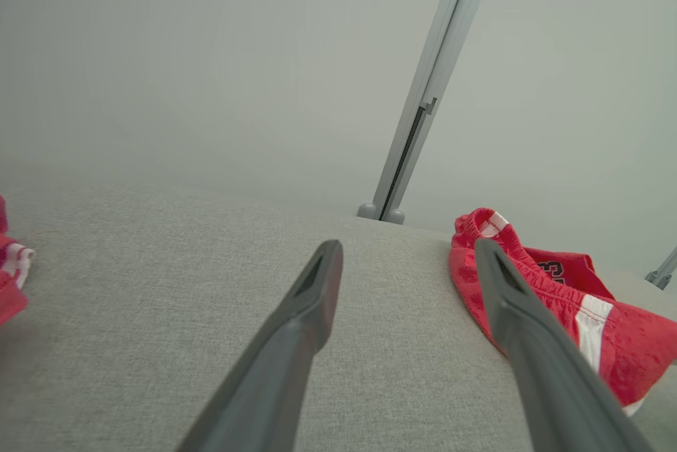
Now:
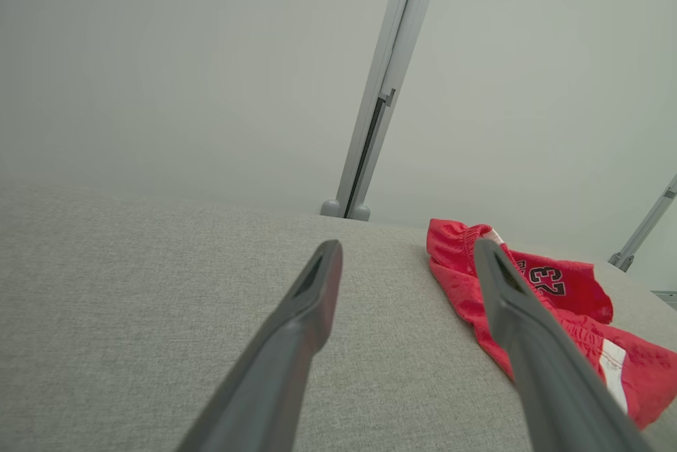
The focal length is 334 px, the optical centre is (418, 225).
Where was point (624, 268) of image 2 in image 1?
[661, 286]
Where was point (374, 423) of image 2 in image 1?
[422, 419]
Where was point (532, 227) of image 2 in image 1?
[566, 240]
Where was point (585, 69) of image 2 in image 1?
[629, 82]
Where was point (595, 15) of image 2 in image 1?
[641, 28]
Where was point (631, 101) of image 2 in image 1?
[675, 116]
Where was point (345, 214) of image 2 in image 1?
[380, 217]
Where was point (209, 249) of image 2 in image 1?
[267, 244]
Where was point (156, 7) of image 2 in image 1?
[219, 16]
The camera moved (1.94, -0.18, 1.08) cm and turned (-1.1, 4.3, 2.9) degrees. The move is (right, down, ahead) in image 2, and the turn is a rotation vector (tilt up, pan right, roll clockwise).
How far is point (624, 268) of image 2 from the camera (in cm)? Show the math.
Same point in image 1: (661, 286)
Lens distortion: small
With the camera's turn undone = (661, 286) rotated by (1.1, -4.3, -2.9) degrees = (626, 265)
Parallax in y = 265 - 268 = -3 px, too small to triangulate
Estimated depth ≈ 119.1 cm
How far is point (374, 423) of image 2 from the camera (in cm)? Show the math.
Same point in image 1: (422, 419)
Lens distortion: small
With the camera's turn undone = (422, 419) rotated by (1.1, -4.3, -2.9) degrees = (407, 411)
Parallax in x = 407 - 374 = 33 px
Pixels from centre = 407 - 418 = -11 px
Depth = (focal length · move right - pixels from centre · move ahead) / parallax = (334 · 1.94 - (-11) · 1.08) / 33 = (647.96 - (-11.88)) / 33 = 659.84 / 33 = 20.0 cm
